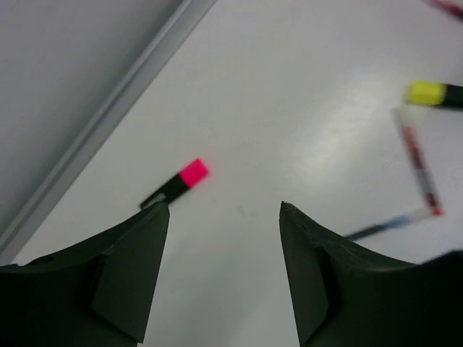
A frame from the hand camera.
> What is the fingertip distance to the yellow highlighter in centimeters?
Around 33.0 centimeters.
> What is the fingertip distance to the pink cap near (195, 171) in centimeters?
Around 22.3 centimeters.
